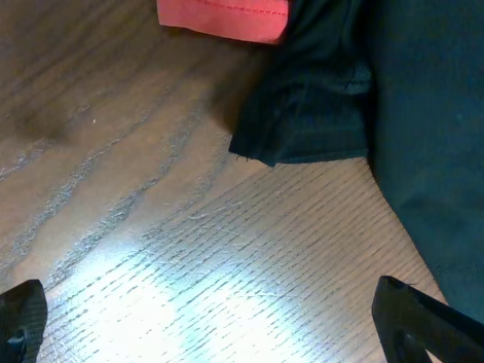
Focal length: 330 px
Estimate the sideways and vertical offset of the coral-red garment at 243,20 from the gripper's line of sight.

right: 0.015 metres, up: 0.076 metres

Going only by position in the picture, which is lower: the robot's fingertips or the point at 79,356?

the point at 79,356

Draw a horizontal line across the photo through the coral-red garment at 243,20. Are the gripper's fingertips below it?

yes

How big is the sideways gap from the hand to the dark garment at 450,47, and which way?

right: 0.105 metres

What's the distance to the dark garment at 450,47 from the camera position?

roughly 0.143 metres

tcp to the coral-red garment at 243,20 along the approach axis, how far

roughly 0.084 metres

